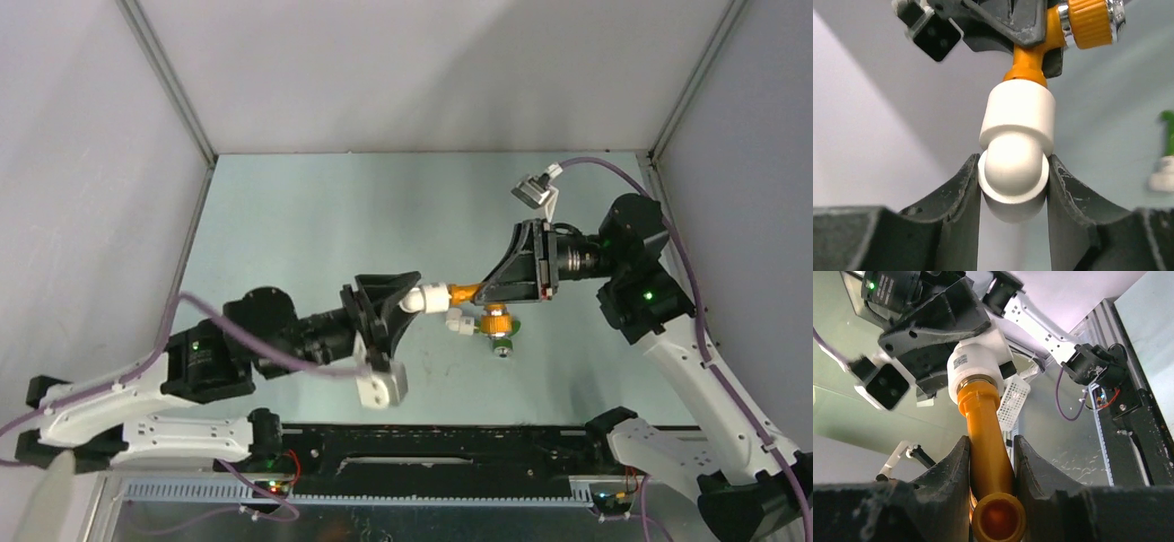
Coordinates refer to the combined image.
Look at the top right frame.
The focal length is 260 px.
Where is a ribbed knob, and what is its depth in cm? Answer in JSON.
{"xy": [1090, 14], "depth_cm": 15.5}
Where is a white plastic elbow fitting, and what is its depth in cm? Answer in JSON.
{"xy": [1016, 126], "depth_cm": 11.8}
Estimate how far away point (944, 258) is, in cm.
6.2
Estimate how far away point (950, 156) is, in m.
0.782
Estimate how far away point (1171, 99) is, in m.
0.513
